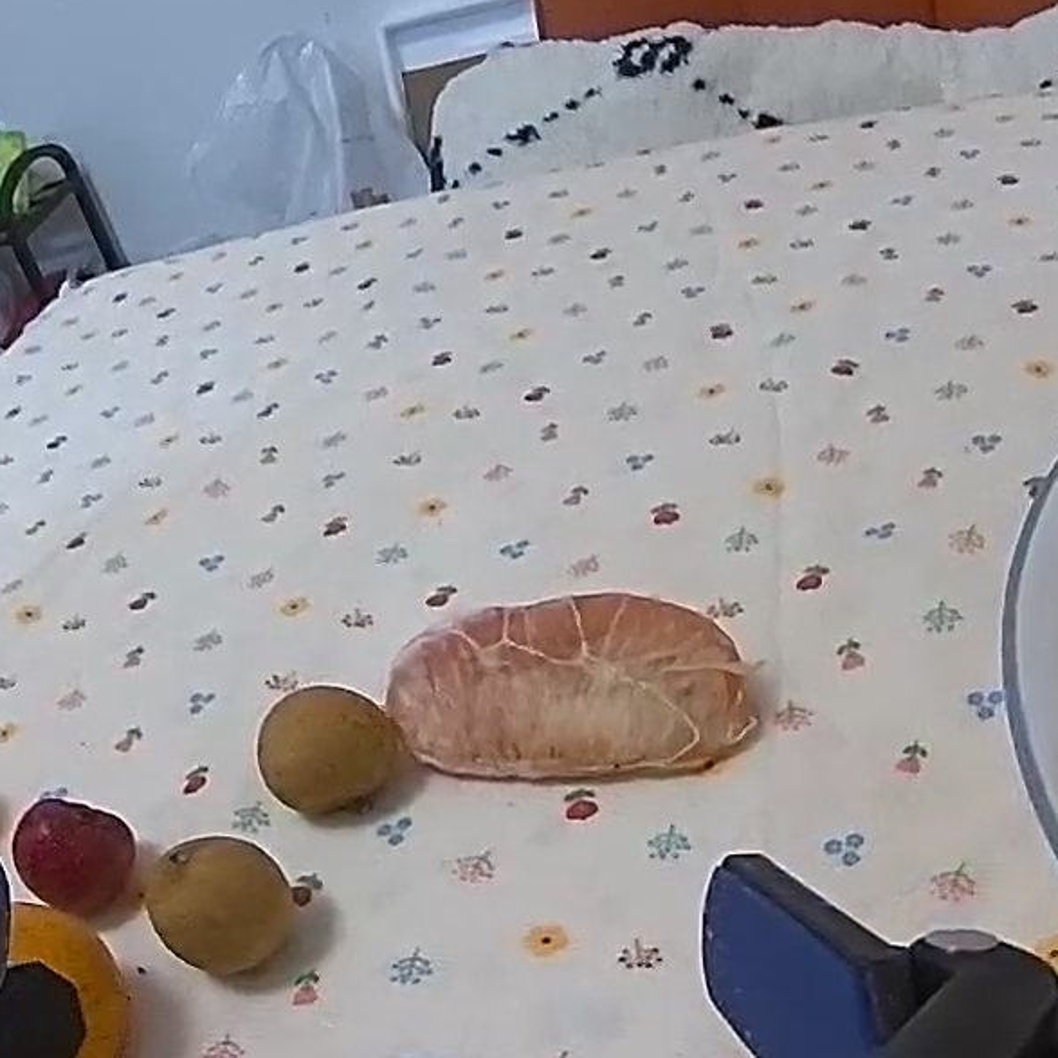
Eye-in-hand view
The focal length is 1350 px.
Poking the kiwi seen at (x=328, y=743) so it moves toward the image's vertical centre line: left or right side?
Left.
Which vertical rule-of-thirds line is the kiwi farther from: left or right?
Right.
